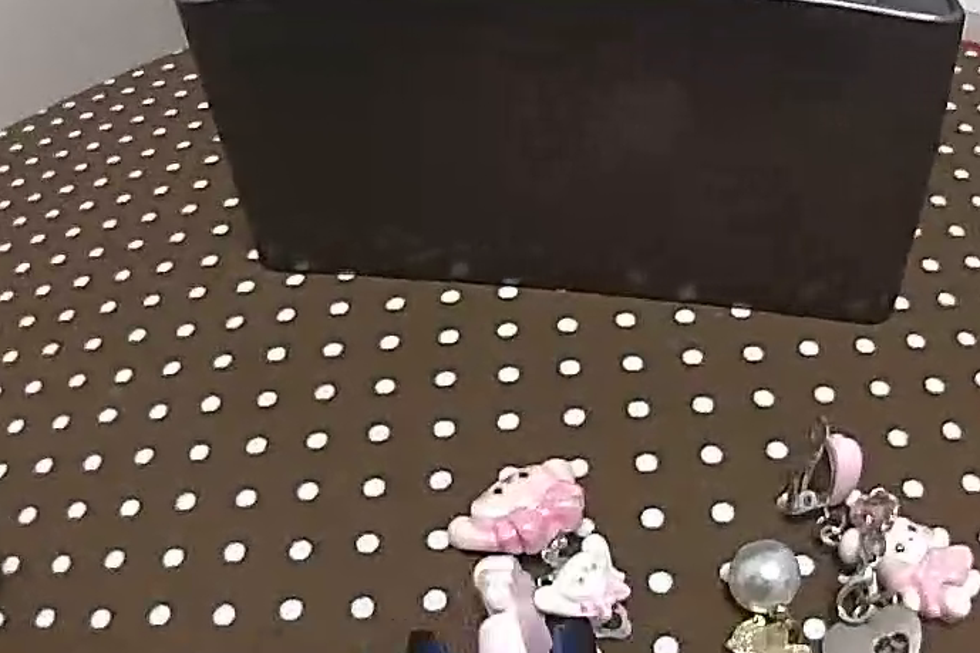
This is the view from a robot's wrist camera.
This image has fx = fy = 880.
Q: Guess how far the pink charm at <526, 510> is from the lens.
A: Maybe 0.138 metres.
Q: Tell me how long the pink charm at <526, 510> is, end to end.
A: About 0.023 metres.
Q: I'm wondering how far the pink charm at <526, 510> is from the dark box at <669, 78>.
A: Just about 0.076 metres.
